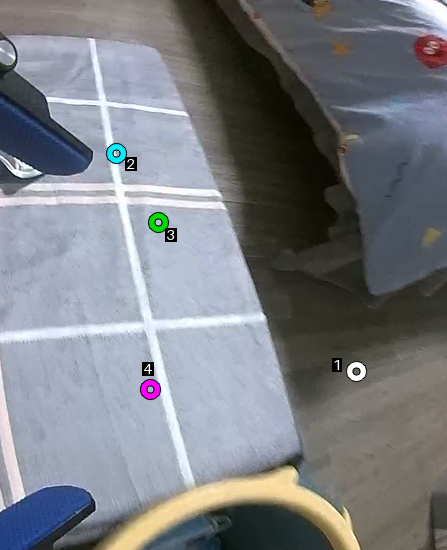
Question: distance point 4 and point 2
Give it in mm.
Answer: 224 mm.

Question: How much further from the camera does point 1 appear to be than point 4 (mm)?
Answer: 462 mm.

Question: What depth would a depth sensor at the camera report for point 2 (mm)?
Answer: 352 mm.

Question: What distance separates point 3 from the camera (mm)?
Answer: 339 mm.

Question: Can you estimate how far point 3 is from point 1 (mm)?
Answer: 560 mm.

